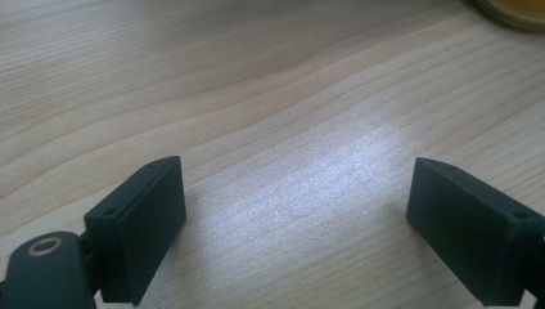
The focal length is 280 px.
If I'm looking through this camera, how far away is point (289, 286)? 12.9 cm
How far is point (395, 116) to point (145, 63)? 17.5 cm
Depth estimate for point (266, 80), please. 19.0 cm
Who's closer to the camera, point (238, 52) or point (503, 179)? point (503, 179)
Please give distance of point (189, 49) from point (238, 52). 3.6 cm
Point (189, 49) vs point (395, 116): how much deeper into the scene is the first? 3.1 cm
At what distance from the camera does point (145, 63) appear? 19.9 cm
